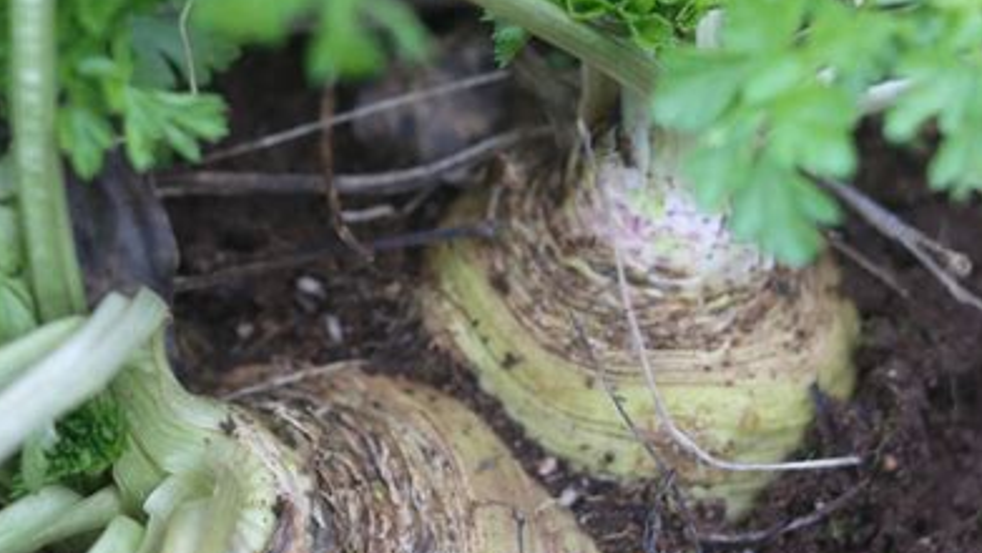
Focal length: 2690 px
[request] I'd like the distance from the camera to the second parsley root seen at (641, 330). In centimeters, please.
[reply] 70.7 cm
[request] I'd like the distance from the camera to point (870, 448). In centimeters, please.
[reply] 72.7 cm
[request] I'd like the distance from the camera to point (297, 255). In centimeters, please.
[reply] 76.0 cm
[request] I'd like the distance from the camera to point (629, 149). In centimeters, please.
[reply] 69.8 cm
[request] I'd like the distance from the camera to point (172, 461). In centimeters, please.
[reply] 63.6 cm
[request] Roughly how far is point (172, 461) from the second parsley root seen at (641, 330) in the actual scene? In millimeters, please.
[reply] 139 mm
